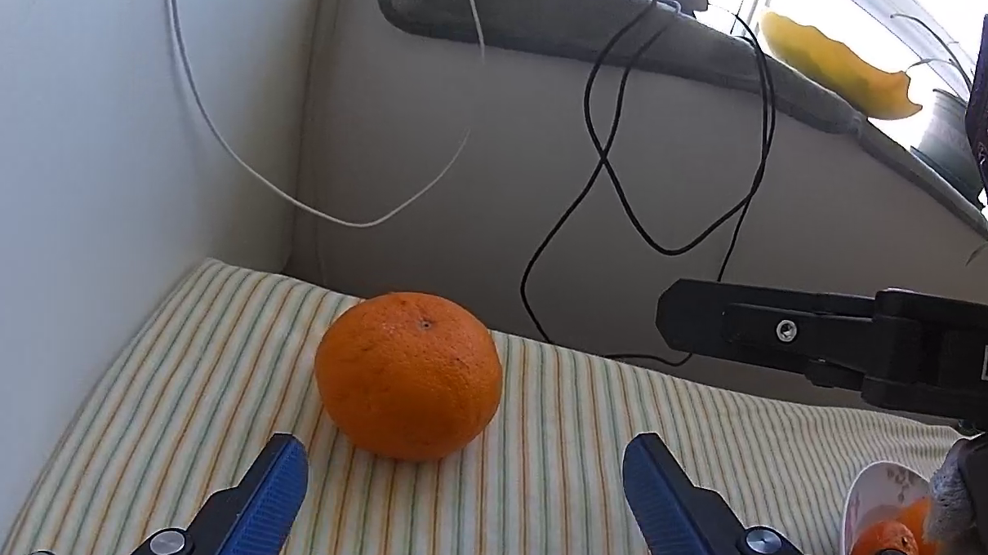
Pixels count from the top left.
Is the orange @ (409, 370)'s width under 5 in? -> Yes
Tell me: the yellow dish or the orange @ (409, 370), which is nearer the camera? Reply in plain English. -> Going with the orange.
